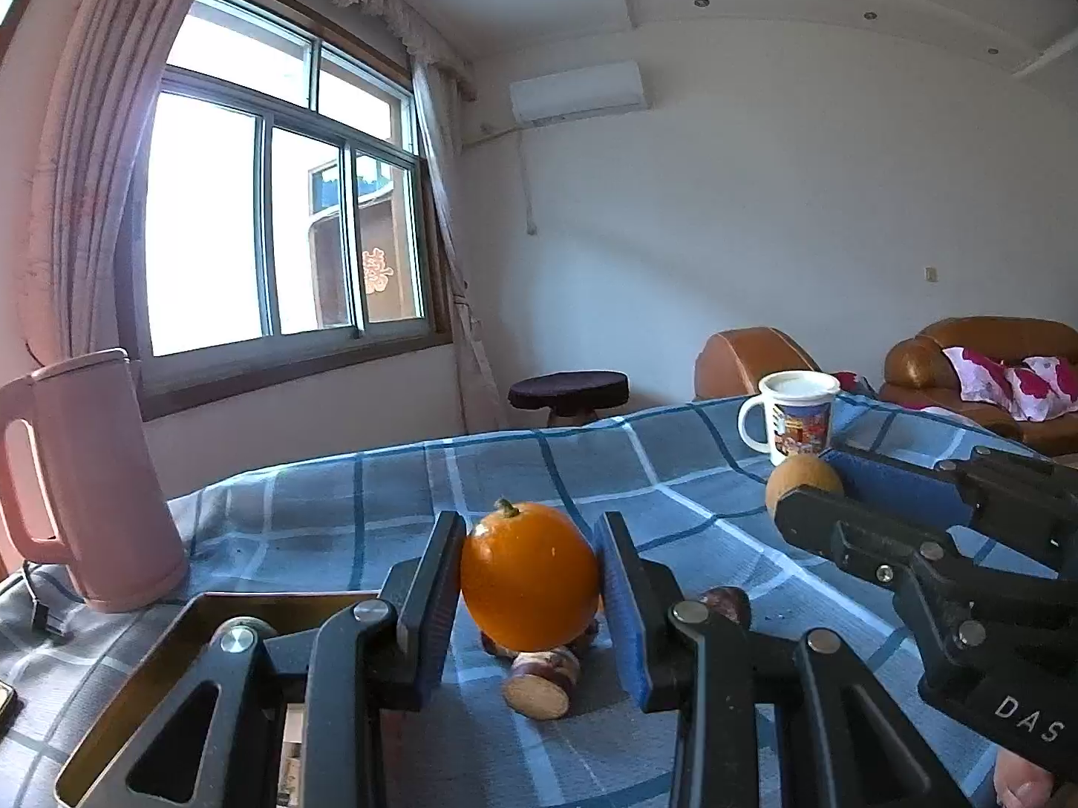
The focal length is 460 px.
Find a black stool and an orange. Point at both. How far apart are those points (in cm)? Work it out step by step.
Black stool: pixel (572, 395), depth ≈ 220.4 cm
Orange: pixel (527, 566), depth ≈ 9.7 cm
Difference in the image plane ≈ 24.6 cm
Depth difference = 220.4 − 9.7 = 210.7 cm
Total distance = √(difference in the image plane² + depth difference²) = √(24.6² + 210.7²) = 212.1 cm
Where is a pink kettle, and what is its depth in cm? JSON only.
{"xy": [143, 542], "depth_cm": 29.0}
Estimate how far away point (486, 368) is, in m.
2.613
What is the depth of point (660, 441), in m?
0.510
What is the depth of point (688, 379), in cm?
253.1
